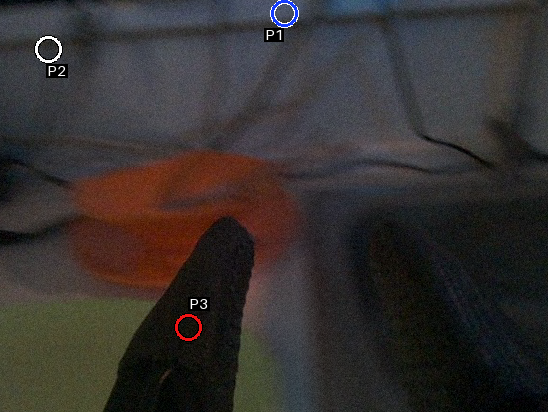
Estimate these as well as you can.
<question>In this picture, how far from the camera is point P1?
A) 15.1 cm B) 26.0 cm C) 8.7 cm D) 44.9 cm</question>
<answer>D)</answer>
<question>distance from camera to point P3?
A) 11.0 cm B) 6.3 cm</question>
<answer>B)</answer>
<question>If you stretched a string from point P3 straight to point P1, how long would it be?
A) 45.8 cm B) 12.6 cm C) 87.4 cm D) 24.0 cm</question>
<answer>A)</answer>
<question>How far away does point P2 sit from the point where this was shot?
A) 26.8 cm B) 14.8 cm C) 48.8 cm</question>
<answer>C)</answer>
